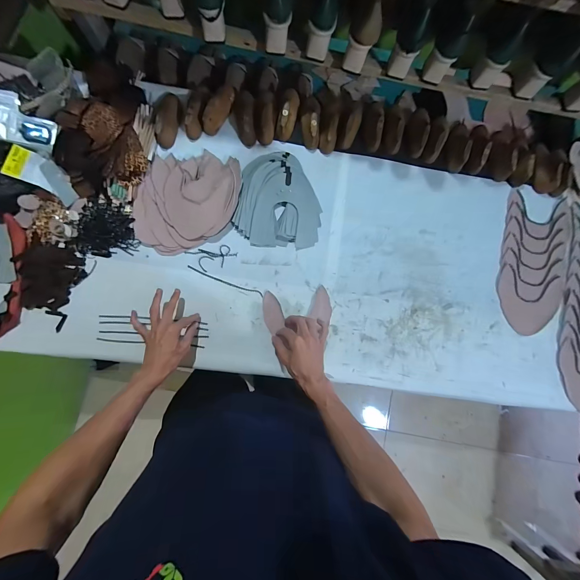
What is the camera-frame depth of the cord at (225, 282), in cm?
67.1
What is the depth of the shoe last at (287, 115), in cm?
69.9
